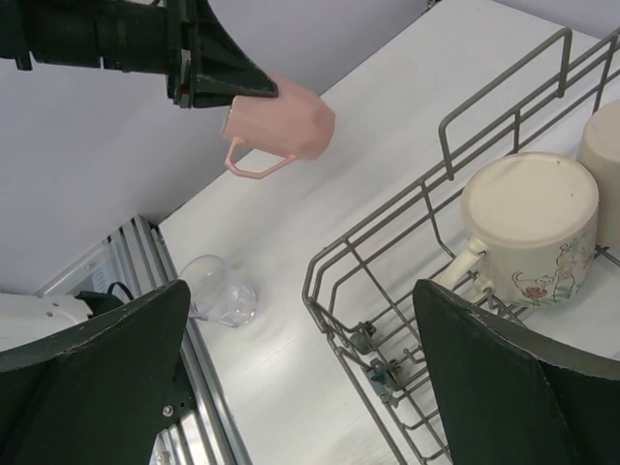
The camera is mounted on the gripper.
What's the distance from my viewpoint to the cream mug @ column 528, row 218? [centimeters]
Roughly 30.2 centimeters.
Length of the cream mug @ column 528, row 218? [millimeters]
My estimate is 143 millimeters.
